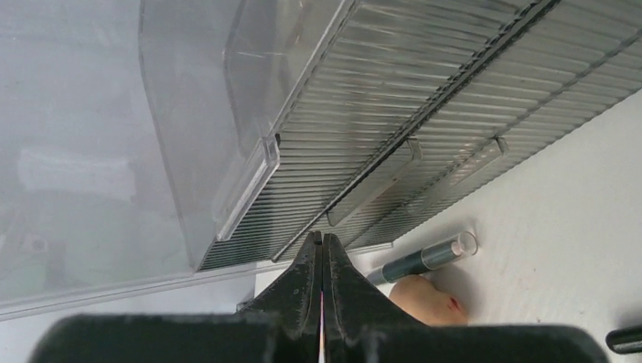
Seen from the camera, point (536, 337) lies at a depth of 31 mm.
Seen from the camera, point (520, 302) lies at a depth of 219 mm.
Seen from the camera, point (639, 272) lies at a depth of 168 mm.
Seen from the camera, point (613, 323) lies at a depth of 178 mm.
